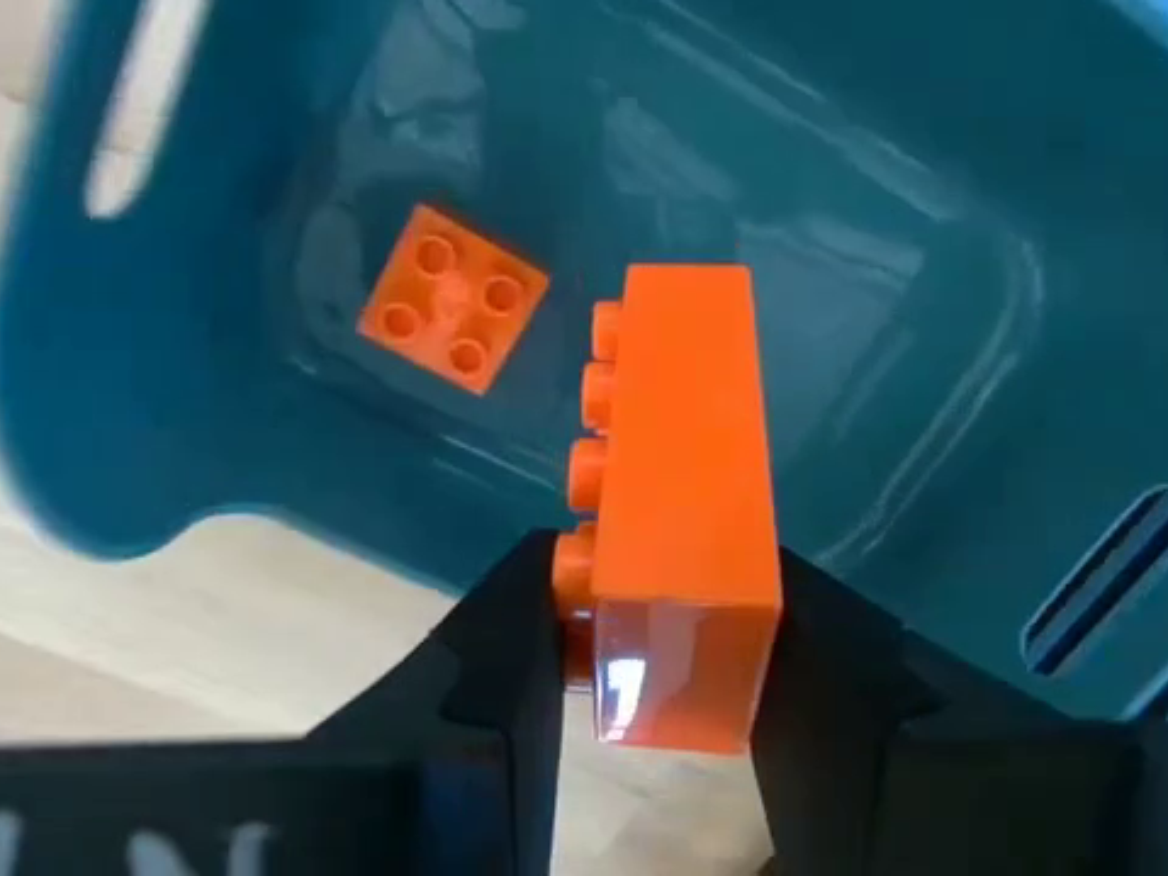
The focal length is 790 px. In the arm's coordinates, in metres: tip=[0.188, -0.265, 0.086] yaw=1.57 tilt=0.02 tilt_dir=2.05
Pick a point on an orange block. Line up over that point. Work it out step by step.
Orange block: at (458, 290)
Going straight down, the gripper lands at: (649, 571)
Offset right in the picture ≈ -0.034 m
Offset up in the picture ≈ 0.027 m
Picture right, in the arm's axes = (cos(yaw), sin(yaw)) = (cos(1.57), sin(1.57)) = (0.001, 1.000)
Picture up, in the arm's axes = (-sin(yaw), cos(yaw)) = (-1.000, 0.001)
Move = offset right × picture right + offset up × picture up = -0.034 × (0.001, 1.000) + 0.027 × (-1.000, 0.001) = (-0.027, -0.034) m
Target = tip + move = (0.188, -0.265) + (-0.027, -0.034) = (0.161, -0.299) m
Length of the move = √((-0.027)² + (-0.034)²) = 0.043 m
Lined up to begin with (within 0.02 m)? 0.043 ≥ 0.02, so no
